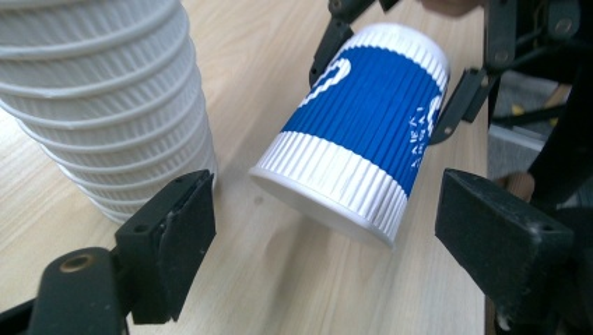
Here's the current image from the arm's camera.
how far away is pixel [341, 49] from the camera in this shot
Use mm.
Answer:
146 millimeters
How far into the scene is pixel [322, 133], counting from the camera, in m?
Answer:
0.120 meters
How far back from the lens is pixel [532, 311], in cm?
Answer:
5.8 centimeters
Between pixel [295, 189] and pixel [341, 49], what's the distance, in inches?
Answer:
3.0 inches
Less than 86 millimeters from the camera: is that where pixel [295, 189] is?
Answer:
no
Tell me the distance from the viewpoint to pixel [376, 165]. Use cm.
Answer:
11.6 centimeters
